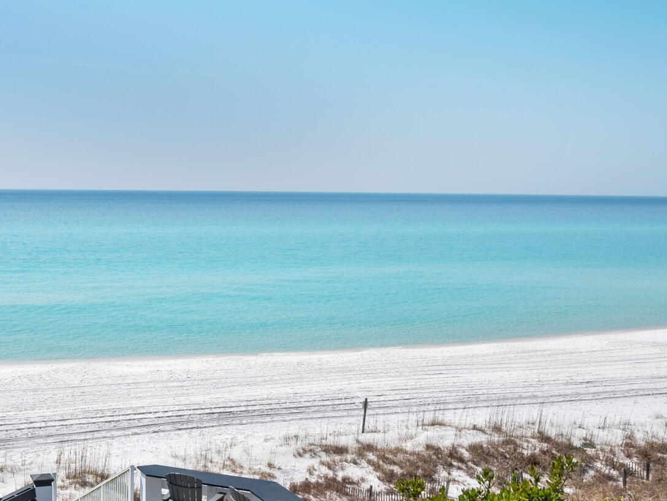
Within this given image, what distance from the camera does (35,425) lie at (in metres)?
23.4

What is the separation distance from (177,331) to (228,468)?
2628cm

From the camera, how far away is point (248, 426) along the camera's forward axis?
24.5m

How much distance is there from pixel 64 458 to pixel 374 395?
42.3 ft

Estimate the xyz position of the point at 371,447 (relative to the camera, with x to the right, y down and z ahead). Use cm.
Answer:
(94, 528, 2220)

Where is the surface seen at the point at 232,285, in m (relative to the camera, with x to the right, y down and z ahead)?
(-8.29, 2.95, 67.18)

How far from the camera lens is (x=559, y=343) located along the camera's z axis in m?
45.0

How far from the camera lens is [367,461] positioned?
21.1 m

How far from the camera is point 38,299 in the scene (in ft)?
181

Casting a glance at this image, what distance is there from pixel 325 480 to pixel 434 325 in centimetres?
3135

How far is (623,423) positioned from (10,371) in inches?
896

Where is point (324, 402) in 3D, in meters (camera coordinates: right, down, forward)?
(-0.39, 5.24, 28.50)

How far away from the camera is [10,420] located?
23.9m

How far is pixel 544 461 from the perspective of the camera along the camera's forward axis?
21953mm

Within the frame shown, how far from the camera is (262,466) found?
66.0 ft

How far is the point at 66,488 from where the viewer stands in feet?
57.0
